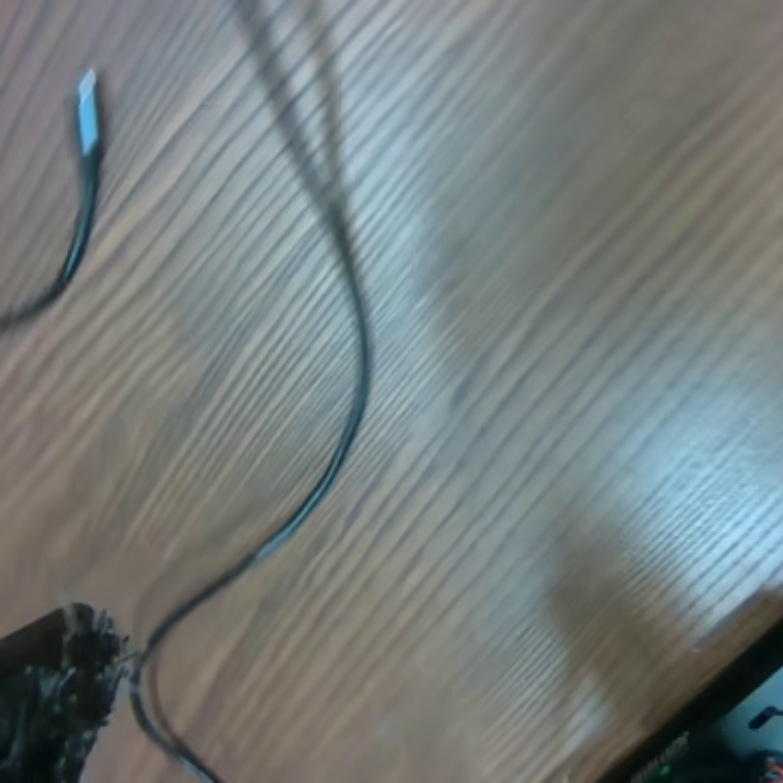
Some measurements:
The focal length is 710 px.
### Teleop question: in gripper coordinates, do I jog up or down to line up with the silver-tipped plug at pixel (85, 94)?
up

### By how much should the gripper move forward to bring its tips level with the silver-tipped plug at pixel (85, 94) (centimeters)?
24.1

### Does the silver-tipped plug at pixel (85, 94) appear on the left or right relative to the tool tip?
left

